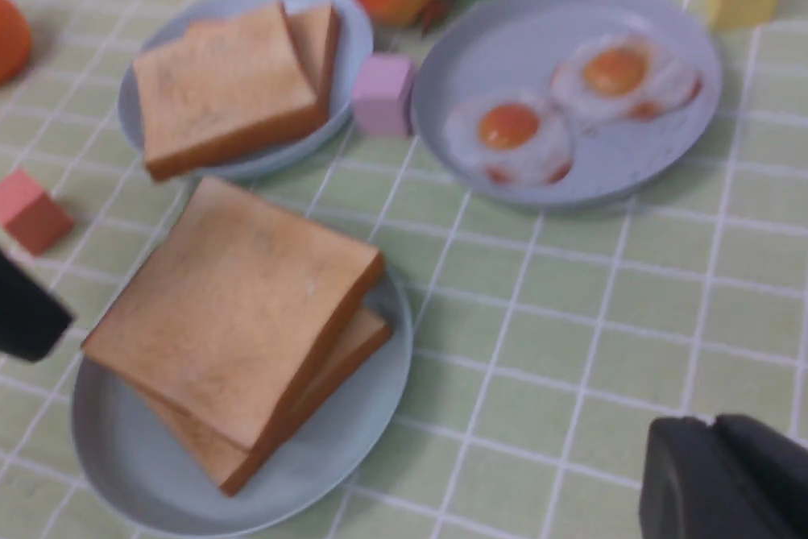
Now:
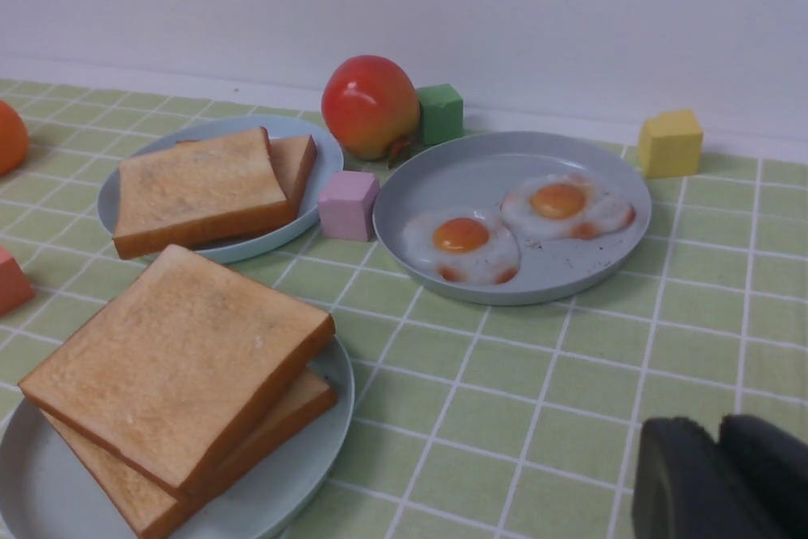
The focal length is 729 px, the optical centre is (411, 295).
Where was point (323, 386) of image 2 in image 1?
[378, 323]
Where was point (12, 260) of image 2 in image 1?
[44, 193]
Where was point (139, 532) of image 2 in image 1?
[218, 485]
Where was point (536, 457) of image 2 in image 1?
[597, 383]
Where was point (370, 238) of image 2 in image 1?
[409, 133]
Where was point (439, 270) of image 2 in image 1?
[486, 172]
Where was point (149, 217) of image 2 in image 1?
[176, 133]
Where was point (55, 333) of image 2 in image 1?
[102, 266]
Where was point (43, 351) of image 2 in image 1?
[95, 287]
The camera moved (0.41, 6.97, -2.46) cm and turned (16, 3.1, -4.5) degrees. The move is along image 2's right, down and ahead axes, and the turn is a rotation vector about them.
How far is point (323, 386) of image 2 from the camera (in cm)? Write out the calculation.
Match in image 1: (378, 323)
Lens distortion: small
Corrected for the turn = (378, 323) rotated by (-16, -3.1, 4.5) degrees = (325, 531)
Disparity in y = 531 - 386 = 145 px
Pixels from centre = 531 - 295 = 236 px
Depth = (focal length * move down - pixels from centre * move ahead) / disparity = (729 * 6.97 - 236 * (-2.46)) / 145 = (5081.13 - (-580.56)) / 145 = 5661.69 / 145 = 39.0 cm
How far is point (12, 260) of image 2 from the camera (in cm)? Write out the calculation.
Match in image 1: (44, 193)
Lens distortion: small
Corrected for the turn = (44, 193) rotated by (-16, -3.1, 4.5) degrees = (-3, 367)
Disparity in y = 367 - 260 = 107 px
Pixels from centre = 367 - 295 = 72 px
Depth = (focal length * move down - pixels from centre * move ahead) / disparity = (729 * 6.97 - 72 * (-2.46)) / 107 = (5081.13 - (-177.12)) / 107 = 5258.25 / 107 = 49.1 cm
